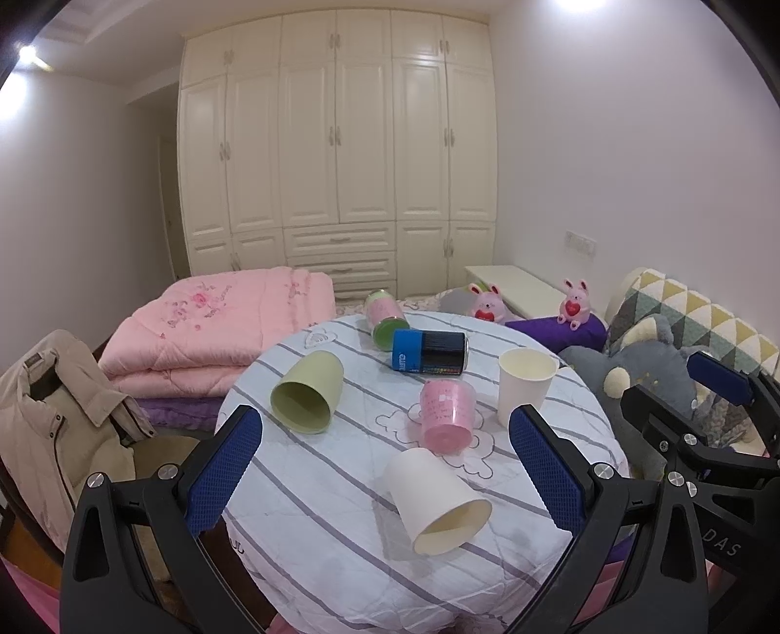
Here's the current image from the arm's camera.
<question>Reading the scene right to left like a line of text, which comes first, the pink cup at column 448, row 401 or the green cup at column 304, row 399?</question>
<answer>the pink cup</answer>
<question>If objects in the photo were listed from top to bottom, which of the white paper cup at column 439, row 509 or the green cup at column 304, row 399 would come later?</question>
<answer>the white paper cup</answer>
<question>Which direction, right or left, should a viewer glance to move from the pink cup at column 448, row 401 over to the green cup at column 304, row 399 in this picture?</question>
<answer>left</answer>
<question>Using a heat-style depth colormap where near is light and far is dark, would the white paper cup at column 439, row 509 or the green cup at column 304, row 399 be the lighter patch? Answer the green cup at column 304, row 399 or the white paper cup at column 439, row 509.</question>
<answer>the white paper cup</answer>
